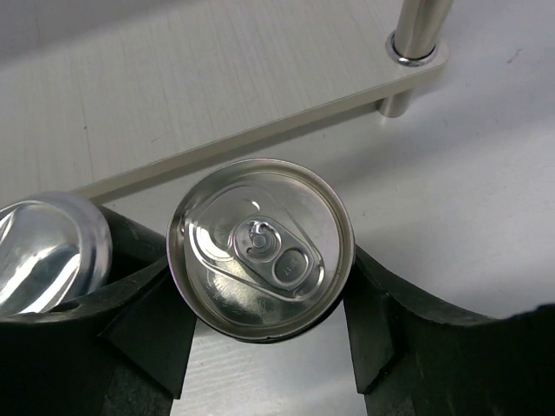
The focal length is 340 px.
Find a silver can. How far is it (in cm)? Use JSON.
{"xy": [261, 240], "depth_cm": 10.4}
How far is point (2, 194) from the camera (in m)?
0.211
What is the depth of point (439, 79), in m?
0.273
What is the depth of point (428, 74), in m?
0.209
